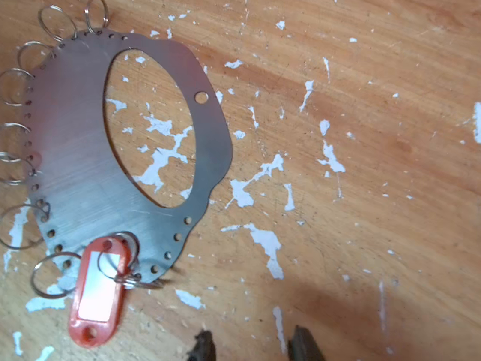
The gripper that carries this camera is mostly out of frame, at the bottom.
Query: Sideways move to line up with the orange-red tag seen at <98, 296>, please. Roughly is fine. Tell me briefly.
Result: Around 8 centimeters to the left.
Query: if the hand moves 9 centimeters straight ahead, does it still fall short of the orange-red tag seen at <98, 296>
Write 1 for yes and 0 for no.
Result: 0
